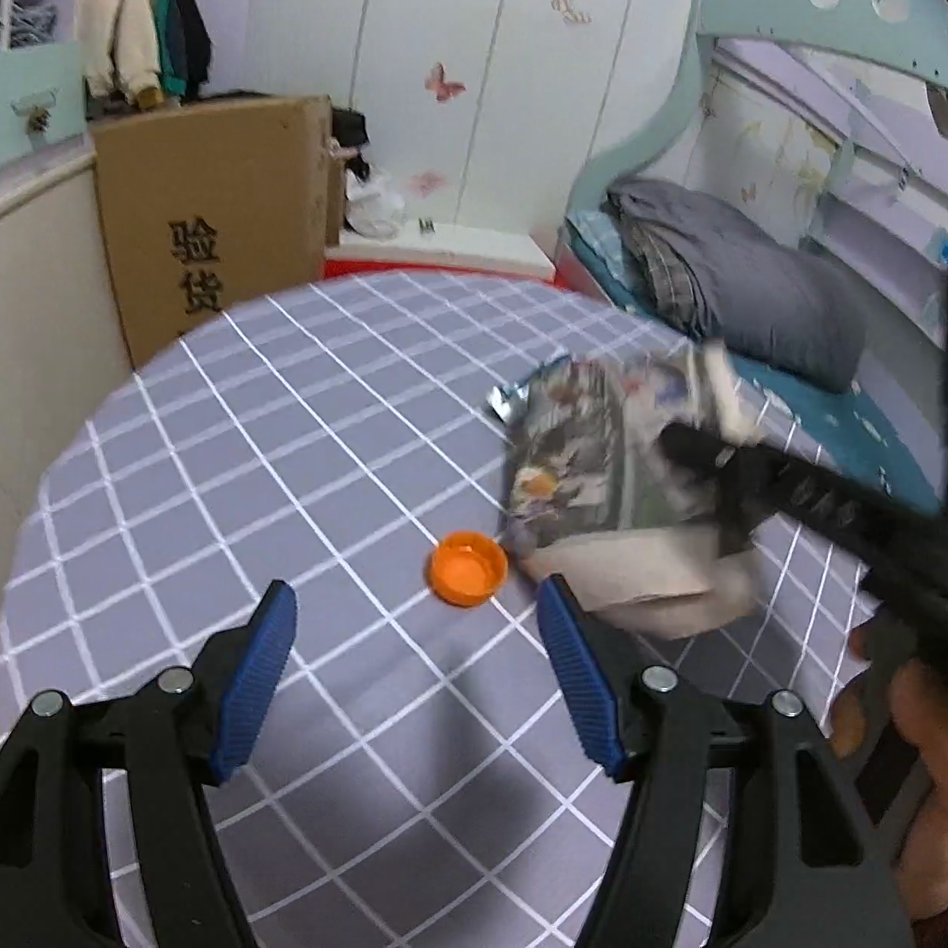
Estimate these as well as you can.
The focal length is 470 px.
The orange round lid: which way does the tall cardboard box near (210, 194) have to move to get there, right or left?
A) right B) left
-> A
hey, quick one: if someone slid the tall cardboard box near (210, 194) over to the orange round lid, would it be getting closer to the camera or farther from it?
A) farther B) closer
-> B
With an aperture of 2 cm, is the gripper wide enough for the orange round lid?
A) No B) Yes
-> A
